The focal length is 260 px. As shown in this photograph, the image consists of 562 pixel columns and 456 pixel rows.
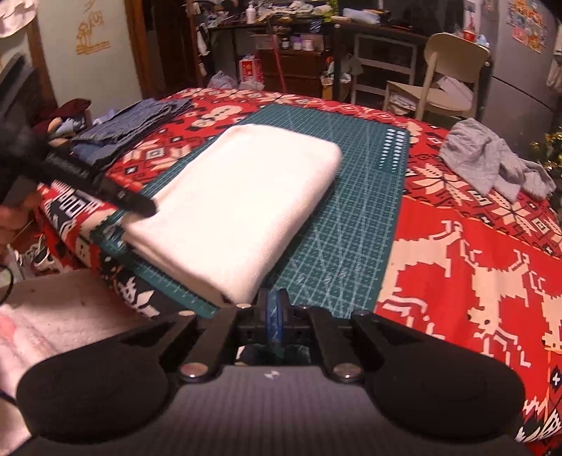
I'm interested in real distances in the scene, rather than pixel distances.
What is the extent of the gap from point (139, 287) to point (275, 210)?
13.9 centimetres

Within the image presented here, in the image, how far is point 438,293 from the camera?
0.184m

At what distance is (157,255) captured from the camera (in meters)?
0.197

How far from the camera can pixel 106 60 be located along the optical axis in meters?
1.177

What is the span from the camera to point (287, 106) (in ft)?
1.662

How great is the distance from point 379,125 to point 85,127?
136.7 cm

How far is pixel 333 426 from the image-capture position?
0.037 meters

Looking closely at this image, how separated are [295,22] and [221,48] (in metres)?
0.967

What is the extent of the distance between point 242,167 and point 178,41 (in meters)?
2.598

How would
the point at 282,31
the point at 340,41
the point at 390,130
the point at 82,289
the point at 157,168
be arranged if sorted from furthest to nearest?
the point at 282,31
the point at 340,41
the point at 390,130
the point at 157,168
the point at 82,289

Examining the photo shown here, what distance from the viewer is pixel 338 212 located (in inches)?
10.27

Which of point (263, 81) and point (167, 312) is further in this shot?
point (263, 81)

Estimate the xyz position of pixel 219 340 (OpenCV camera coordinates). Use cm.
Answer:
(-1.5, 3.2, 7.0)

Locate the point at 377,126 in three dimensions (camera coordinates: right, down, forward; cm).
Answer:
(19.9, -19.5, 42.9)

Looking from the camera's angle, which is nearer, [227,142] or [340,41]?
[227,142]

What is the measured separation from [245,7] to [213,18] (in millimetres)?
320

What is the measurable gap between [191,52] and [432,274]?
7.671 ft

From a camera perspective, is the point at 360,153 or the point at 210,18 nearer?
the point at 360,153

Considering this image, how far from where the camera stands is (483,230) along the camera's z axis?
0.752 feet

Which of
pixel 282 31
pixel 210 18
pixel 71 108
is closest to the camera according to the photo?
pixel 71 108

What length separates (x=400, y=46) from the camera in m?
1.293

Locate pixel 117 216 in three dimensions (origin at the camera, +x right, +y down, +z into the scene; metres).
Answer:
(-0.185, -0.017, 0.278)

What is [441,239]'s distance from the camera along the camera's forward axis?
228 millimetres
